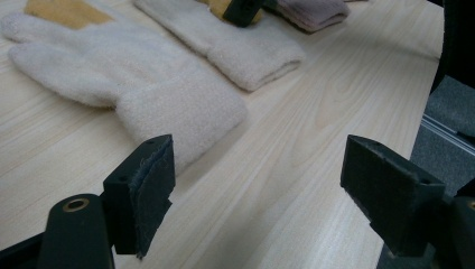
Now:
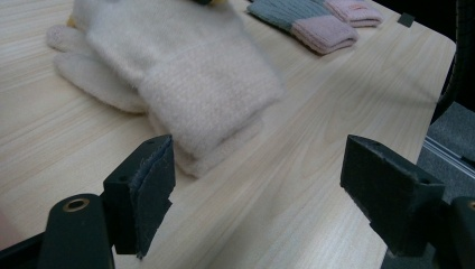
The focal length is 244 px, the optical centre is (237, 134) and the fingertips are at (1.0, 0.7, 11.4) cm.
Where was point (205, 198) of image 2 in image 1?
[186, 197]
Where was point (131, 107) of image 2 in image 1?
[96, 100]
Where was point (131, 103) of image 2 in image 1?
[96, 97]
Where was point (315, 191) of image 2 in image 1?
[306, 181]
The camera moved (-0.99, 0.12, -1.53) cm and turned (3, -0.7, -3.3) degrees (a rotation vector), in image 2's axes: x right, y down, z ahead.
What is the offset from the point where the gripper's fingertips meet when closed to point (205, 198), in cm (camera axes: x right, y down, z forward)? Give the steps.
In image 1: (186, 197)
Lens distortion: small
Corrected for the turn = (186, 197) rotated by (-3, 0.7, 3.3) degrees = (184, 208)
Shift in x = 184 − 205 = -21 px
Pixels from centre = 184 − 237 = -53 px
Depth = (focal length × move right − pixels from centre × move ahead) / shift = (244 × (-0.99) − (-53) × (-1.53)) / (-21) = (-241.56 − 81.09) / (-21) = -322.65 / (-21) = 15.4 cm
Right of the camera = (x − centre x) × depth / focal length = (205 − 237) × 15.4 / 244 = -2.0 cm
Down from the camera = (y − centre y) × depth / focal length = (198 − 134) × 15.4 / 244 = 4.0 cm
Offset = (right, down, depth) − fingertips = (-2.0, 4.0, 15.4) − (1.0, 0.7, 11.4) = (-3.0, 3.3, 4.0) cm
Would the fingertips close on that exact spot? no
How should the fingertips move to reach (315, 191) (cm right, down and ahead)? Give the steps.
In image 1: (306, 181)
Lens distortion: small
Corrected for the turn = (306, 181) rotated by (-3, 0.7, 3.3) degrees = (307, 199)
Shift in x = 307 − 315 = -8 px, too small to triangulate
Depth ≈ 17.1 cm
Right of the camera = (x − centre x) × depth / focal length = (315 − 237) × 17.1 / 244 = 5.5 cm
Down from the camera = (y − centre y) × depth / focal length = (191 − 134) × 17.1 / 244 = 4.0 cm
Offset = (right, down, depth) − fingertips = (5.5, 4.0, 17.1) − (1.0, 0.7, 11.4) = (4.5, 3.3, 5.7) cm
Would the fingertips close on that exact spot? no
